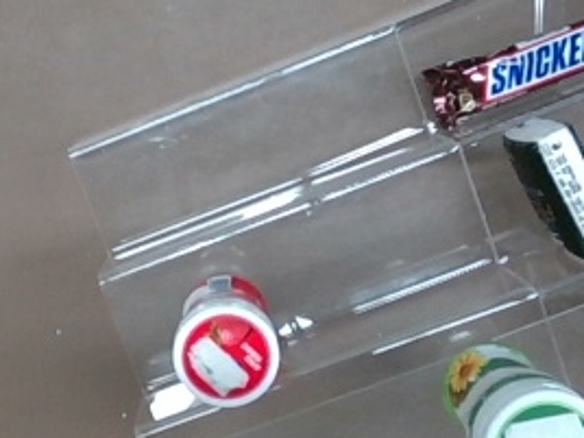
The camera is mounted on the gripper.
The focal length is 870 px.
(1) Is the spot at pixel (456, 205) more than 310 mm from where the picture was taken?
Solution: yes
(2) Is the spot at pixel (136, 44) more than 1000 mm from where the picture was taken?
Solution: no
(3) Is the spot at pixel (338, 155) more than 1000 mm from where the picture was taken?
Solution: no
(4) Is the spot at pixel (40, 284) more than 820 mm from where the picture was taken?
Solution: no
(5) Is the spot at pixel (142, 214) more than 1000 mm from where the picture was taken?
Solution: no
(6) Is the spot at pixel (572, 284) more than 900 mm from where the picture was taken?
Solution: no
